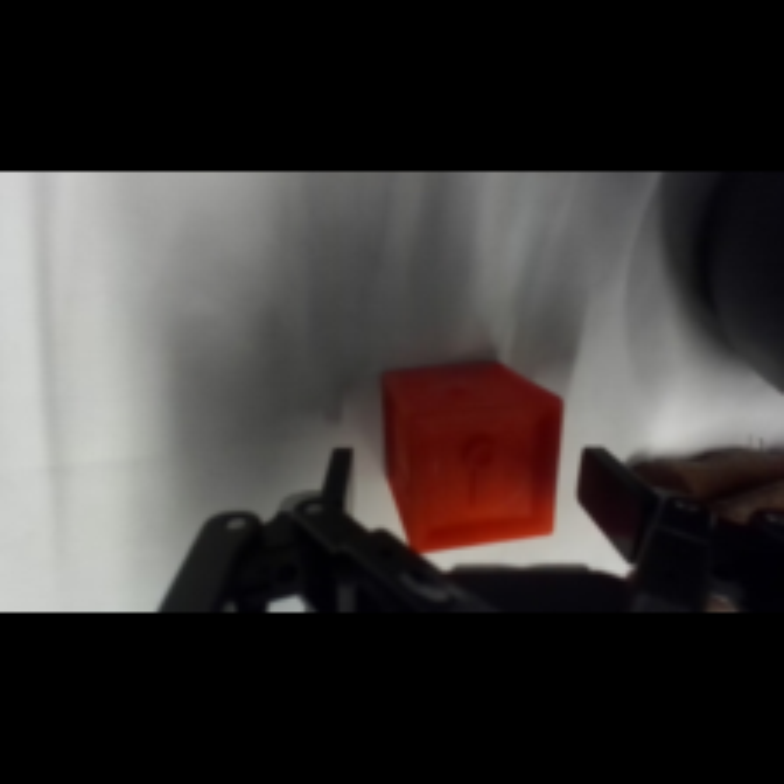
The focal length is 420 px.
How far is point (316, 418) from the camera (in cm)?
18.3
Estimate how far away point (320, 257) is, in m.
0.164
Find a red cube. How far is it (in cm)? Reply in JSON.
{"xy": [470, 449], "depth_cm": 14.2}
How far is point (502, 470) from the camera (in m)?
0.146
